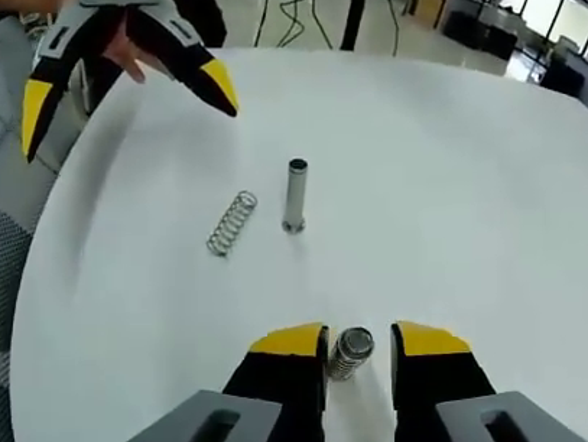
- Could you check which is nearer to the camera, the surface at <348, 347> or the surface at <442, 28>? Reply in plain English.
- The nearer one is the surface at <348, 347>.
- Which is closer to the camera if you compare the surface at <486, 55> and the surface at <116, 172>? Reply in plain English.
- The surface at <116, 172> is nearer the lens.
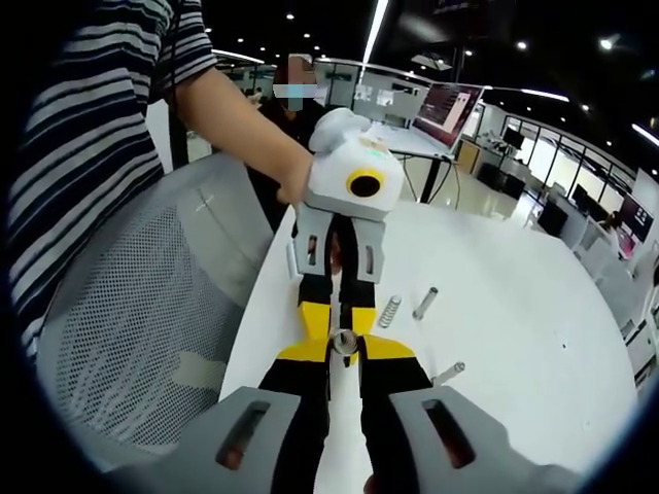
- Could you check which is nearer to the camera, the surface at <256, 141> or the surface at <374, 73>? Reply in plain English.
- The nearer one is the surface at <256, 141>.
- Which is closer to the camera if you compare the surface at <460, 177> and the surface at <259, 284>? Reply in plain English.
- The surface at <259, 284> is nearer the lens.
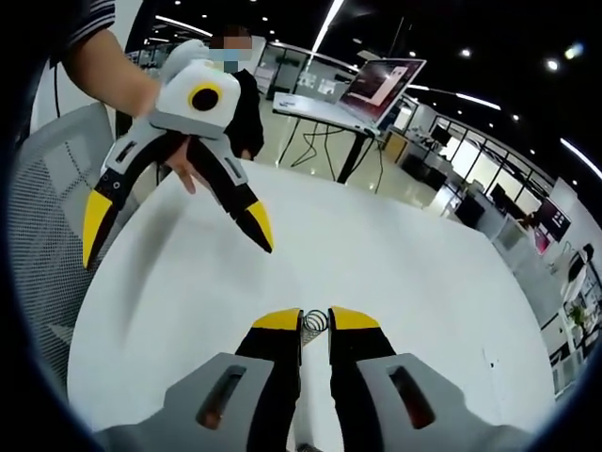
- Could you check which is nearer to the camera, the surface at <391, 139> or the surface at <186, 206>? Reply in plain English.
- The nearer one is the surface at <186, 206>.
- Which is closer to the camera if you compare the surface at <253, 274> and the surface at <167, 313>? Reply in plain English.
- The surface at <167, 313> is nearer the lens.
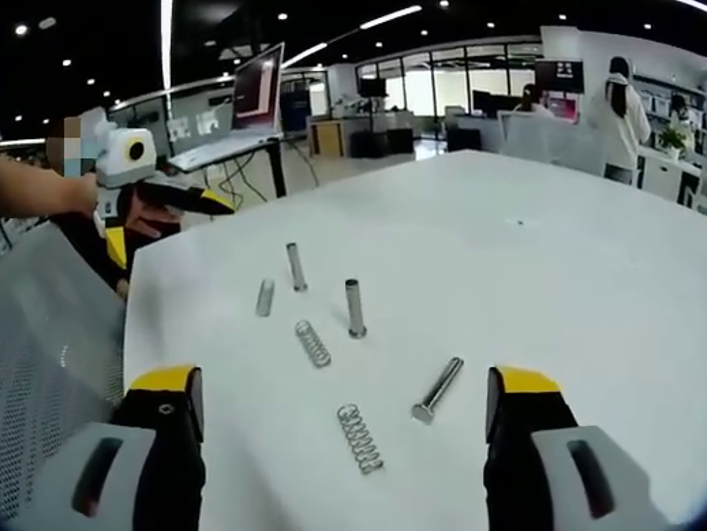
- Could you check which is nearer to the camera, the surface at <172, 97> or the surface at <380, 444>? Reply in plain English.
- The nearer one is the surface at <380, 444>.
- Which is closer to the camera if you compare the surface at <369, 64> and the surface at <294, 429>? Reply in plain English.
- The surface at <294, 429> is nearer the lens.
